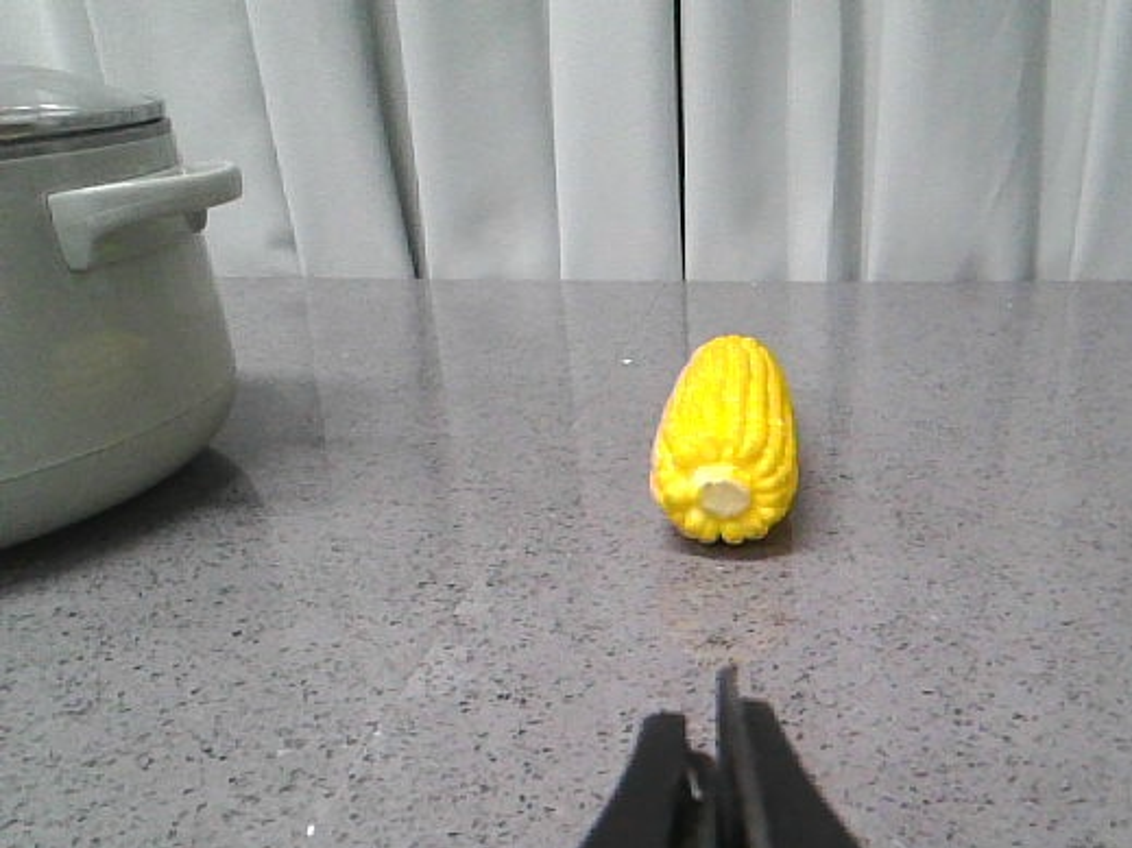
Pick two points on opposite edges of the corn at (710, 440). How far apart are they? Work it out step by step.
Real size ≈ 5.0 cm
Endpoints: (653, 440), (797, 440)
Size in pixels = 797 - 653 = 144 px
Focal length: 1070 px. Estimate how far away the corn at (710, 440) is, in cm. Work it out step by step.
Distance from the camera = focal length * real size / size in pixels = 1070 * 5.0 / 144 = 37.2 cm
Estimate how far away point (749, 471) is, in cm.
35.6
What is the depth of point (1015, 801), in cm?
25.1
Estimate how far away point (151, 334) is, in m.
0.385
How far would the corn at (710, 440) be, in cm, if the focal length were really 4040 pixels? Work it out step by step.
Distance from the camera = focal length * real size / size in pixels = 4040 * 5.0 / 144 = 140.3 cm
